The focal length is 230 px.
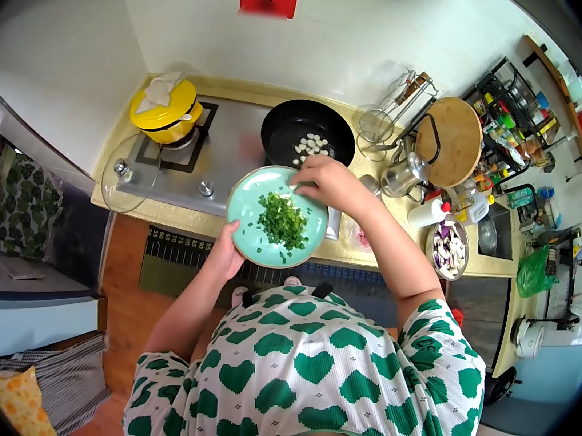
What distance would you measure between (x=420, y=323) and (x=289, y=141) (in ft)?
1.97

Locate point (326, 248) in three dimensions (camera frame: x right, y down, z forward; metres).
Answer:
(0.111, 0.095, 0.697)

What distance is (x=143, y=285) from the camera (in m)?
1.20

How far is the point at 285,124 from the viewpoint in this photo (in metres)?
0.65

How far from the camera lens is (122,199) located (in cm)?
58.4

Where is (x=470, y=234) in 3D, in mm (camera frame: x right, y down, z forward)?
(878, 92, 838)

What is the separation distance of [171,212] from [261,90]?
558mm

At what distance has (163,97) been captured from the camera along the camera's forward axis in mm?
464

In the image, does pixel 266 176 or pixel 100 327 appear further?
pixel 100 327

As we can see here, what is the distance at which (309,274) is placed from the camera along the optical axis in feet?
4.85

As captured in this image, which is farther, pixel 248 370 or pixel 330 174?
pixel 330 174

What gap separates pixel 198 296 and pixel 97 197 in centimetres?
60.1

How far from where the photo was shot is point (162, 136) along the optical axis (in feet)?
1.87

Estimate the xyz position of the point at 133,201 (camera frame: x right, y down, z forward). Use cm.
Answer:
(-49.1, -4.6, 57.7)

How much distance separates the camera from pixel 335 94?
87.9cm

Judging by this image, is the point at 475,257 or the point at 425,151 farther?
the point at 475,257

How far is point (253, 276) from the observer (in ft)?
4.70

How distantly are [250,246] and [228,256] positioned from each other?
1.84 inches

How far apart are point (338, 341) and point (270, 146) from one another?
56.8cm

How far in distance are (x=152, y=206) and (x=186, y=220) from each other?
0.14m

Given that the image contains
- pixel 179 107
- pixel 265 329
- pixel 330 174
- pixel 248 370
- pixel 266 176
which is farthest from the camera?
pixel 179 107

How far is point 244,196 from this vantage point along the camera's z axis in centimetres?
42.7

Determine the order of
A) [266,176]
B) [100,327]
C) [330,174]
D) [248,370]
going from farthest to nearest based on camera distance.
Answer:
[100,327] > [266,176] > [330,174] > [248,370]
